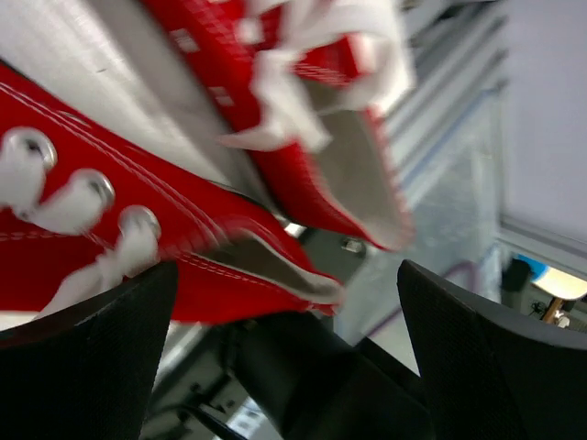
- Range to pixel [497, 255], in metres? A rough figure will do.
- 0.53 m
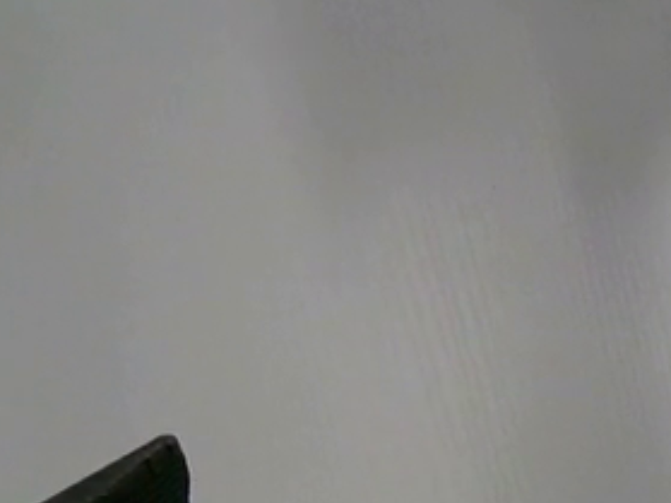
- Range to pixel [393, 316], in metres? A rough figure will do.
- 0.33 m
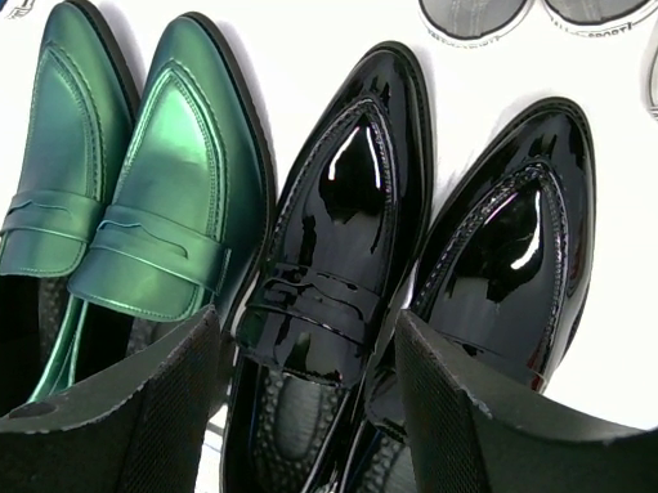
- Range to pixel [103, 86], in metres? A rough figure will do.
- 0.34 m
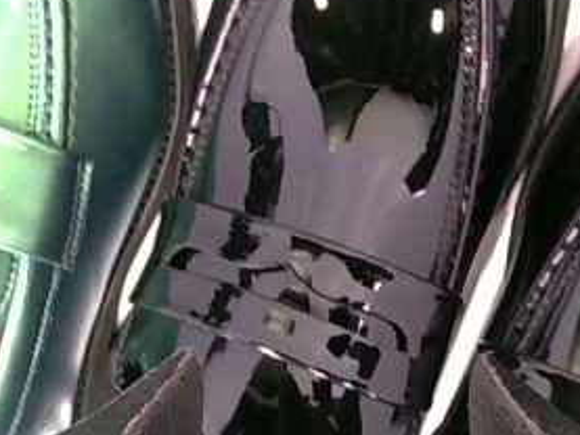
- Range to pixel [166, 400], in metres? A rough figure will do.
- 0.12 m
